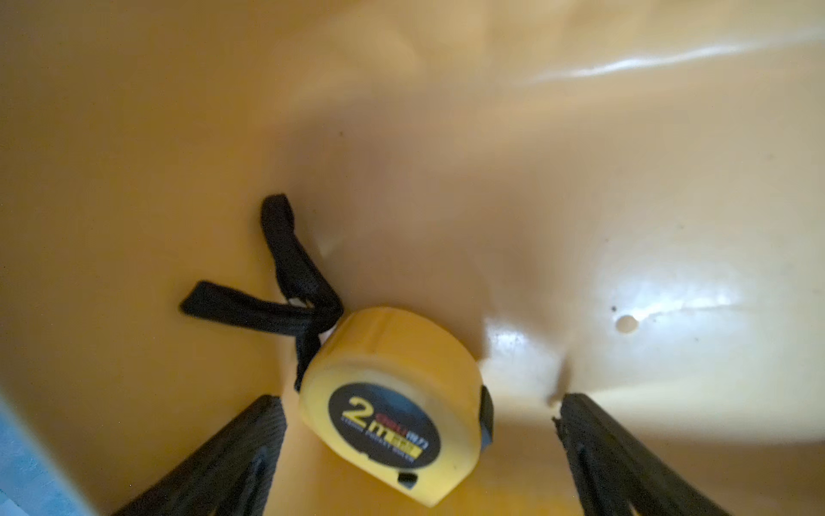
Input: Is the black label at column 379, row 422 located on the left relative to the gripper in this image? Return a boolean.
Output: True
